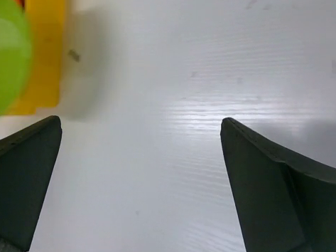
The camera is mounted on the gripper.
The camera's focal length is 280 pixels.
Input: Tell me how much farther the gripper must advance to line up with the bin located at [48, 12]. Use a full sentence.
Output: The gripper's remaining advance to be level with the bin located at [48, 12] is 26.4 cm.
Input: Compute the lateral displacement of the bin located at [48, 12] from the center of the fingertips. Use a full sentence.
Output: Relative to the jaws, the side-to-side position of the bin located at [48, 12] is 14.5 cm to the left.
